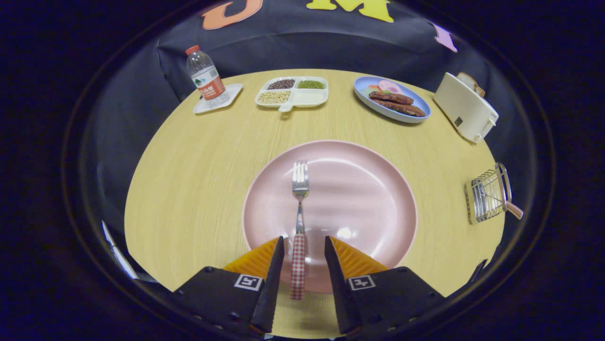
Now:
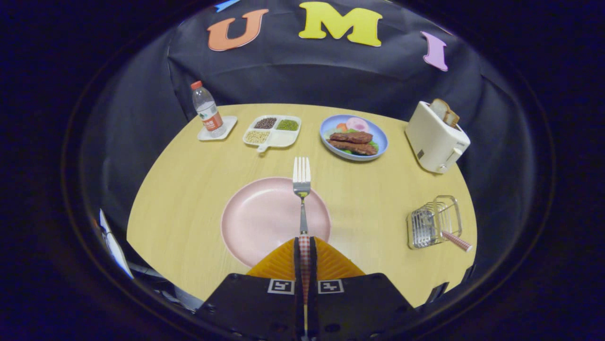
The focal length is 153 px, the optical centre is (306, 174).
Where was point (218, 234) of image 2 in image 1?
[235, 240]
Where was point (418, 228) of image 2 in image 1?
[479, 199]
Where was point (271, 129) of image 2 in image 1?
[291, 88]
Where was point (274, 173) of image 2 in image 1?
[309, 136]
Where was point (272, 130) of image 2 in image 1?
[292, 89]
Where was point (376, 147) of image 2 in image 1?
[421, 109]
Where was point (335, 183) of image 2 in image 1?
[392, 147]
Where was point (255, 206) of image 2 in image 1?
[293, 187]
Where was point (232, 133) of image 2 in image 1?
[238, 99]
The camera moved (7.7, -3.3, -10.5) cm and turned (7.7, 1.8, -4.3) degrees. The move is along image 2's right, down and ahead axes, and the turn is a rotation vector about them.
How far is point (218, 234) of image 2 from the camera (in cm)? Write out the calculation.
Same point in image 1: (235, 240)
Lens distortion: too large to triangulate
Depth ~ 24.6 cm
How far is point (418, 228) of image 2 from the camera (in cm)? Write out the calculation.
Same point in image 1: (479, 199)
Lens distortion: too large to triangulate
Depth ~ 23.5 cm
